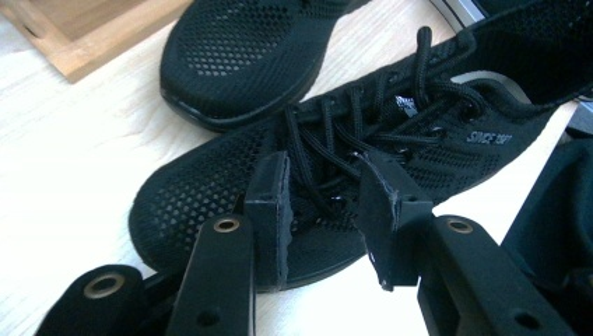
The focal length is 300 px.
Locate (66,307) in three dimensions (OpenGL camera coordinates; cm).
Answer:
(-4.0, -2.5, -5.3)

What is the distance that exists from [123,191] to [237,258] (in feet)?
0.541

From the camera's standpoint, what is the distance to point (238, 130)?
16.3 cm

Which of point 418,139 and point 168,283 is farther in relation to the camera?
point 418,139

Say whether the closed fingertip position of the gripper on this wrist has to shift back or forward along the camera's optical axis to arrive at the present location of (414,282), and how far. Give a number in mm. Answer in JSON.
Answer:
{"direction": "back", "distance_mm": 31}

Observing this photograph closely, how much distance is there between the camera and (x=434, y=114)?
0.436ft

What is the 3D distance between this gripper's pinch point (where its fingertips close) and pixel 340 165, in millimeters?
29

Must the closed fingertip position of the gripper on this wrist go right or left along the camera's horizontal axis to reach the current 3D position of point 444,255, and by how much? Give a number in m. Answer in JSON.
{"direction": "right", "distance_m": 0.021}

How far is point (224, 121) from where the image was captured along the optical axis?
0.189m

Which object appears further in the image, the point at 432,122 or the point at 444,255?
the point at 432,122

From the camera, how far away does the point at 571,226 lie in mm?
241

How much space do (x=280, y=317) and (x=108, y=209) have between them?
4.99 inches

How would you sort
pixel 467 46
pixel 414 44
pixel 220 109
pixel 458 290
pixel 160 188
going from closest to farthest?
1. pixel 458 290
2. pixel 467 46
3. pixel 160 188
4. pixel 220 109
5. pixel 414 44

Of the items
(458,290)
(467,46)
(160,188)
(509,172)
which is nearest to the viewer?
(458,290)

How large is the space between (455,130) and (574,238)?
0.189 meters

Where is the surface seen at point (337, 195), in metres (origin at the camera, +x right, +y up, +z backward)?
(0.021, -0.013, -0.146)

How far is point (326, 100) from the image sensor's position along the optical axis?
145 mm

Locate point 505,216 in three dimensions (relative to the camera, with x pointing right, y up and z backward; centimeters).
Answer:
(16.0, -3.7, -22.8)

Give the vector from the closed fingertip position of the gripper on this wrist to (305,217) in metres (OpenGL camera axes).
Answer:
(-0.005, -0.018, -0.038)

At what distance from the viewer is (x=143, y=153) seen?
205 millimetres

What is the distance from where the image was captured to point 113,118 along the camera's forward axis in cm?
21.1

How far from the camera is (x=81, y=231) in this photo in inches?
7.22

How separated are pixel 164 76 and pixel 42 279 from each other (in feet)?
0.446

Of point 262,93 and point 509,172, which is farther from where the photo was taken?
point 509,172

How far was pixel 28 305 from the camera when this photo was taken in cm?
16.7

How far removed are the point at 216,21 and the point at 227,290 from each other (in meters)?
0.174

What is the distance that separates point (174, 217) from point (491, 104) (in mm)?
157
